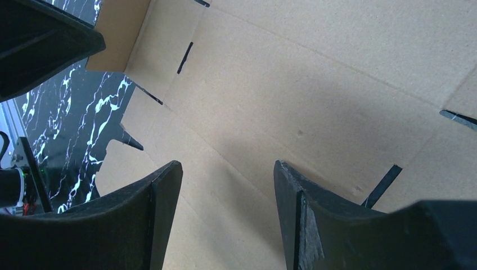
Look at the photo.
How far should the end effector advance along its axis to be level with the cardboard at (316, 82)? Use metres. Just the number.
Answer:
0.035
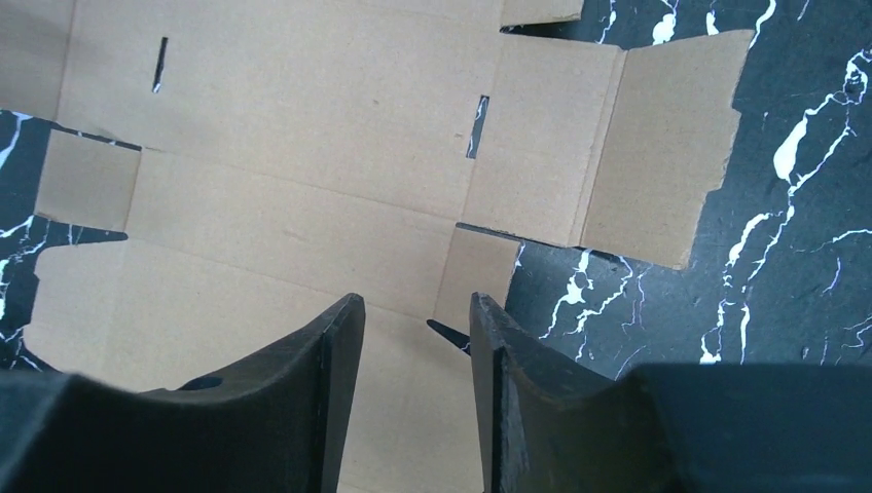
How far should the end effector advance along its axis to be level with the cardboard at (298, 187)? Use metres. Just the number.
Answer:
0.087
